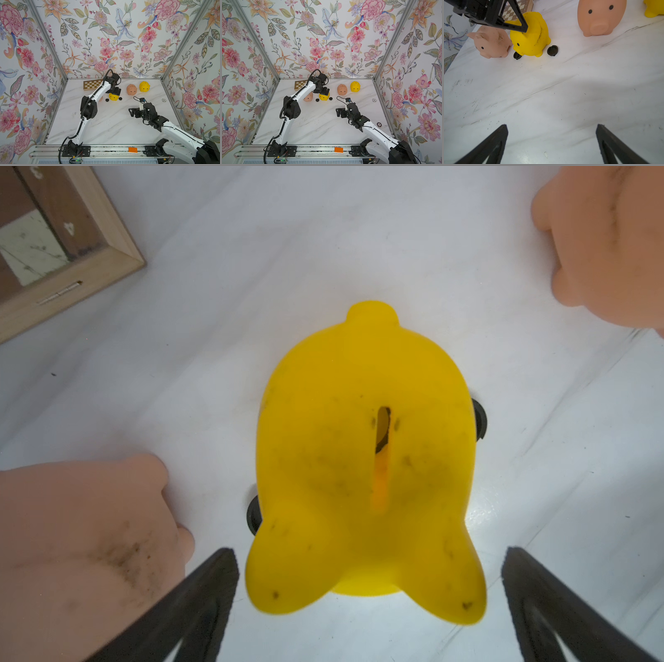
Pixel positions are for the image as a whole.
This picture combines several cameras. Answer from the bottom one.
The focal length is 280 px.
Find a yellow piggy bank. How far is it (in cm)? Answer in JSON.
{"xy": [365, 466], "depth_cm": 8.7}
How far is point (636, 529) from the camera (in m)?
0.214
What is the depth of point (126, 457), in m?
0.177
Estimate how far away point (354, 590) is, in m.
0.095
